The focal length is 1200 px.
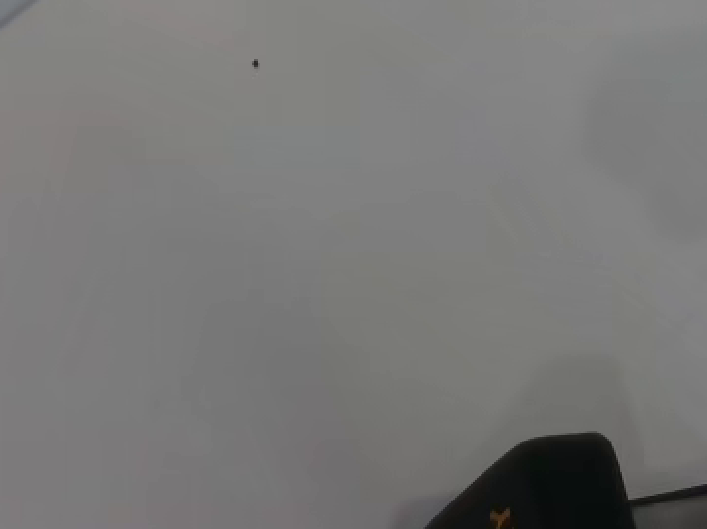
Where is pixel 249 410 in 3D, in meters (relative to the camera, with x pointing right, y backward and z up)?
(-0.031, -0.350, -0.043)

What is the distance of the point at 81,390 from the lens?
361 millimetres

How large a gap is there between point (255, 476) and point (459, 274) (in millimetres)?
85

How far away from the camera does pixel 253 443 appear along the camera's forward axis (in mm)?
346

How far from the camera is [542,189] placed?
0.36 m

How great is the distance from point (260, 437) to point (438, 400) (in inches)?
2.08

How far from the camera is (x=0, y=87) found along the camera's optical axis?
1.327 ft

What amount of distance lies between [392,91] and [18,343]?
0.459 feet

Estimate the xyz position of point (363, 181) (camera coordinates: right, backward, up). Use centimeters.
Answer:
(0.3, -37.1, 2.5)

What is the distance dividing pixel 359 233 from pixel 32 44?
133 millimetres

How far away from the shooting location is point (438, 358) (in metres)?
0.35

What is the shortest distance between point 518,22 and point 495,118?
0.112 feet

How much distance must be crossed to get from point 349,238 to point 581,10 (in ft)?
0.34

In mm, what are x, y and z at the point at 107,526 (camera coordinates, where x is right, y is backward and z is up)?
(-71, -344, -76)

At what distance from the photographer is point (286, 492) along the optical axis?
0.34m

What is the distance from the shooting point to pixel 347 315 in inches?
14.03

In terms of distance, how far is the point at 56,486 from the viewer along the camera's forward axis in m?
0.35

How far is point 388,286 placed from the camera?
35.8 cm
